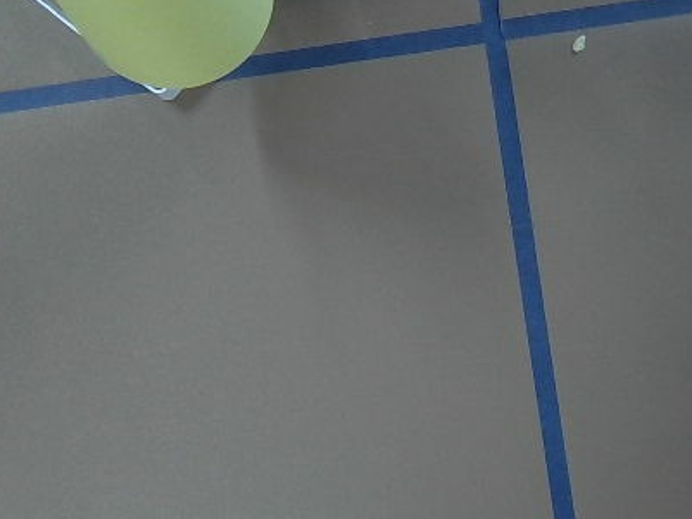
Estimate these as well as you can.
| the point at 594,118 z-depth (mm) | 376 |
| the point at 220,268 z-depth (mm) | 389 |
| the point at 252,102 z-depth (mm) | 391 |
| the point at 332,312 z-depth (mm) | 383 |
